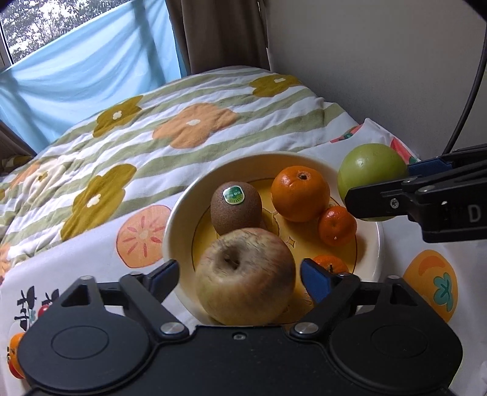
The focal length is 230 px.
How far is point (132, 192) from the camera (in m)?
0.526
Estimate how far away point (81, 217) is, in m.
0.530
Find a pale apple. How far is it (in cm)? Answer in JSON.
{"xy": [245, 277], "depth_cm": 13.3}
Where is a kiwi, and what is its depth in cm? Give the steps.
Pixel: (236, 207)
Edge pixels: (210, 211), (261, 200)
Size in the image = √((261 − 210)² + (211 − 200)²) = 52 px
Actual size ≈ 4.8 cm
Depth = focal length × actual size ÷ size in the image = 230 × 4.8 ÷ 52 = 21.2 cm
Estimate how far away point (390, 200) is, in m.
0.086
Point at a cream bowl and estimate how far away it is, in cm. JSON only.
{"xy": [176, 219], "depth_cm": 21.2}
